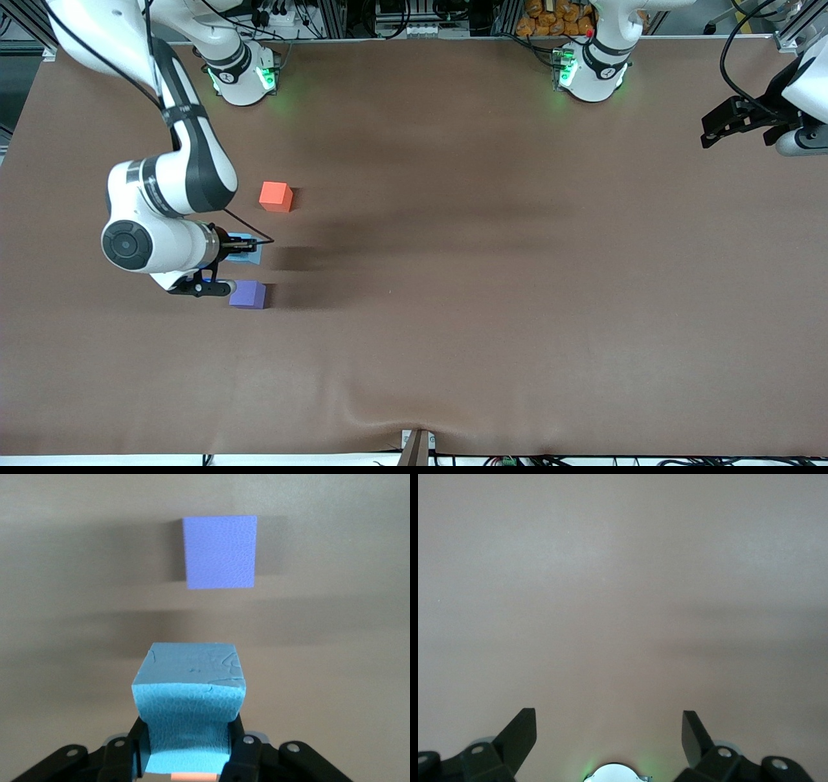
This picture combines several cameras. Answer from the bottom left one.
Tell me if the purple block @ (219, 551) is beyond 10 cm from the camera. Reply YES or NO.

YES

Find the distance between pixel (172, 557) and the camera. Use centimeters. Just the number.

26.5

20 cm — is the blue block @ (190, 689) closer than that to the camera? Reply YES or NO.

YES

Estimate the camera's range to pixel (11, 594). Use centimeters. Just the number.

28.3

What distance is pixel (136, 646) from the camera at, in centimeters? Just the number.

31.4

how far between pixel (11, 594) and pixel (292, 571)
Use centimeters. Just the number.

32.1

